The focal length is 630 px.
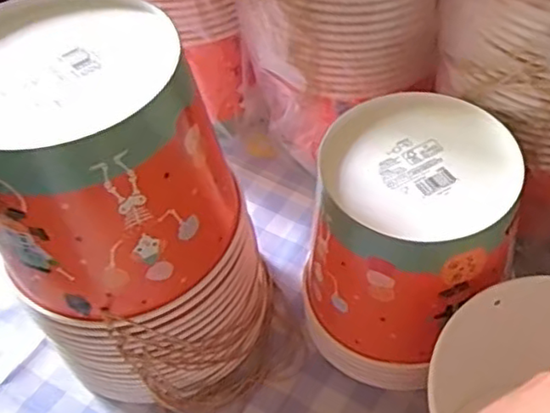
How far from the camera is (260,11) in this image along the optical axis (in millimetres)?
475

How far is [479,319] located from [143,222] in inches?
8.12

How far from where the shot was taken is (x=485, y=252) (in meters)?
0.379

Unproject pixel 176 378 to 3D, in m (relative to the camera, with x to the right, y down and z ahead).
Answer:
(-0.069, 0.126, 0.478)

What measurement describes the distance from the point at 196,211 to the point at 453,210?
15.5 cm

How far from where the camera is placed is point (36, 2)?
15.43 inches

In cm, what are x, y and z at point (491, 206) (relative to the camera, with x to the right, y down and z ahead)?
(13.3, 0.0, 37.2)

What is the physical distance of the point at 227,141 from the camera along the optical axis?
64.8 centimetres

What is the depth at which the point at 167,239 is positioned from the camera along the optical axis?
37.9cm

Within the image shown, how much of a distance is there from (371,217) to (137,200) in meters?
0.134

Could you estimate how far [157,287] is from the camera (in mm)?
396

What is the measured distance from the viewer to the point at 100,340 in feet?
1.374

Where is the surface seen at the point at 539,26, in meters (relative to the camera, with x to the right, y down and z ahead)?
(0.154, -0.104, 0.352)

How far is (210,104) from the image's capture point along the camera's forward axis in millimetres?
617

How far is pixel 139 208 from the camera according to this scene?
35.5 cm

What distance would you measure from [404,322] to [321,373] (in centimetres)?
11.4

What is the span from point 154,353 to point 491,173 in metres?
0.253

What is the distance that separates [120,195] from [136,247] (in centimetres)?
3.8
